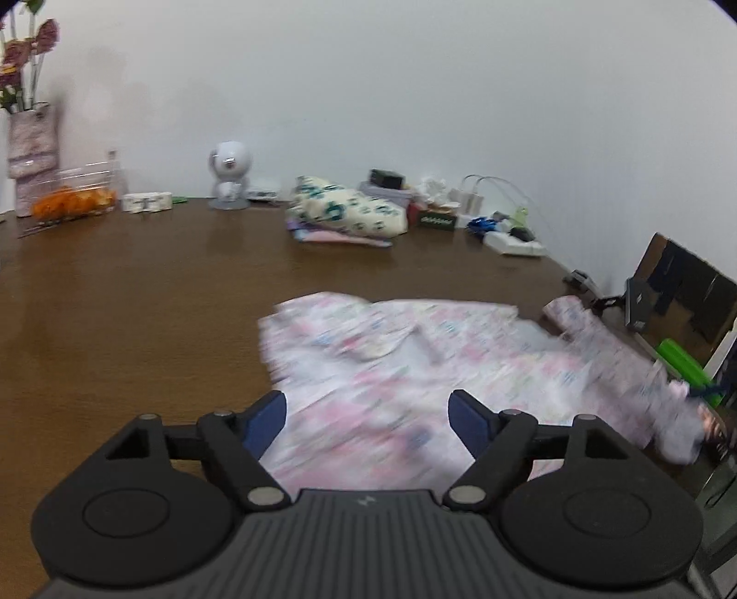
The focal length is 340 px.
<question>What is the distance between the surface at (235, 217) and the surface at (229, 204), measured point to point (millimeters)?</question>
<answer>About 64 mm</answer>
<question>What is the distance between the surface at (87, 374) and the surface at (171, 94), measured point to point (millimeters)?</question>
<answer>About 626 mm</answer>
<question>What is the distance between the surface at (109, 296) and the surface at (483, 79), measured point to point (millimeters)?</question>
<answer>About 859 mm</answer>
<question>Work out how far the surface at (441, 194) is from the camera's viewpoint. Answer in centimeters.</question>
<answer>About 74.0 cm</answer>
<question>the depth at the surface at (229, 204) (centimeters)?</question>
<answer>About 61.2 cm</answer>
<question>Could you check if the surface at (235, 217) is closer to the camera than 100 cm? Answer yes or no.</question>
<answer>Yes</answer>
